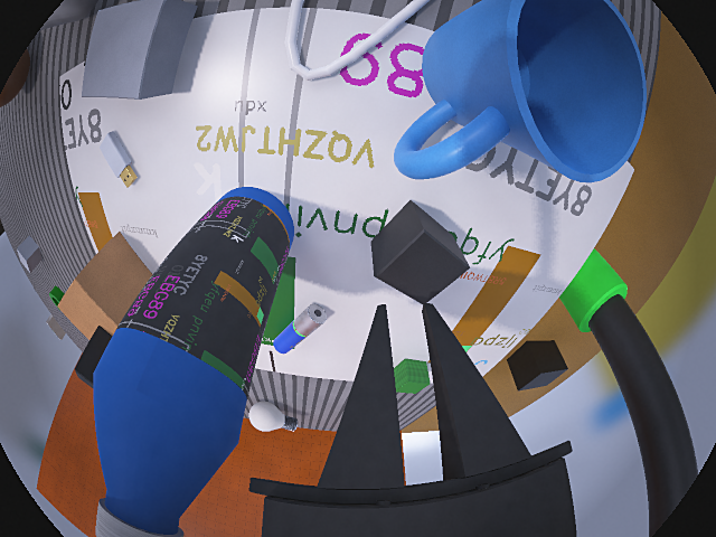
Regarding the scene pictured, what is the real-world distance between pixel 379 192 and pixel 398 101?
5.4cm

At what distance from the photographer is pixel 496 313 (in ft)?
0.703

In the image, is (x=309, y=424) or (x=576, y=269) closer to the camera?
(x=576, y=269)

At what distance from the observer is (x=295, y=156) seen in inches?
4.88

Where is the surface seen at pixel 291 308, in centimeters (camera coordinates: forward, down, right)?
(20.3, 3.4, -5.6)

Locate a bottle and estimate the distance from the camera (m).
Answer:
(186, 364), 0.054 m

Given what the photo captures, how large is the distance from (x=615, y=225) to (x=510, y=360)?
1.622 metres

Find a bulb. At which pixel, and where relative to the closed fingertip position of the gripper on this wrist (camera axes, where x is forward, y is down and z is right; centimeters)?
(270, 417), offset (19.4, 21.5, -16.4)

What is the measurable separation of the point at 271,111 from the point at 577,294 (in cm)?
35.5

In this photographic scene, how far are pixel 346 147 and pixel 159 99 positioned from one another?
0.124 metres

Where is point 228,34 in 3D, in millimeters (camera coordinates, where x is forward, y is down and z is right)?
(74, -121, -67)

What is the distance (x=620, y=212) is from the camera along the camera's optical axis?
3.338 feet

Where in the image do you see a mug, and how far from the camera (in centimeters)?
[558,111], 7.2 centimeters

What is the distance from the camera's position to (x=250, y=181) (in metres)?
0.132

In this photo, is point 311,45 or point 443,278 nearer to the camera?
point 311,45

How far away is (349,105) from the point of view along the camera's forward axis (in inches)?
4.22

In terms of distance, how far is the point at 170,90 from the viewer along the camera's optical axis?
86mm

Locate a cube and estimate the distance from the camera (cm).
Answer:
(411, 376), 24.2 cm

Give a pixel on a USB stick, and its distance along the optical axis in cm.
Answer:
(118, 159), 10.1 cm

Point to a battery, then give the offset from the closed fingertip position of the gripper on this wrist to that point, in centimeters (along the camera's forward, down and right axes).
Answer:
(300, 328), offset (6.1, 2.7, -7.2)

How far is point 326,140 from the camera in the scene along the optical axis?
11.9 cm

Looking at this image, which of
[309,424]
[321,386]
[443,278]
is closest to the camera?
[443,278]

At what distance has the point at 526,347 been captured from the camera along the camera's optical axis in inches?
74.64
